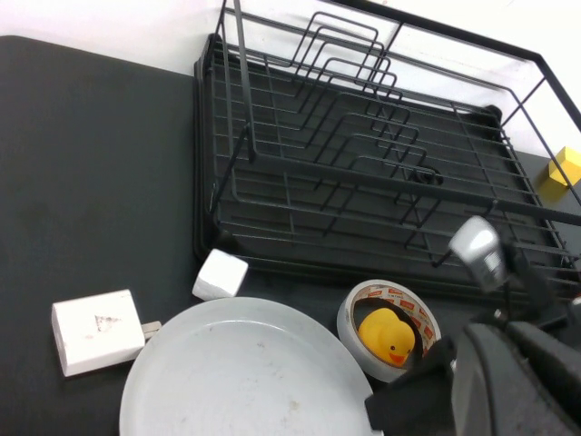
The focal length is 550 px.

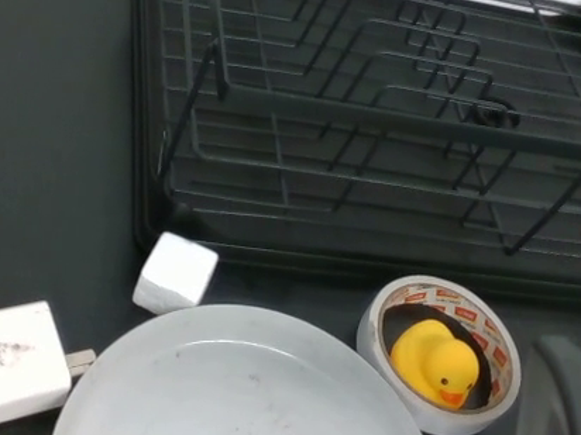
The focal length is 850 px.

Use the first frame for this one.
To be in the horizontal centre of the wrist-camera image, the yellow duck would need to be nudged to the left.
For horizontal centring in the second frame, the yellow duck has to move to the left.
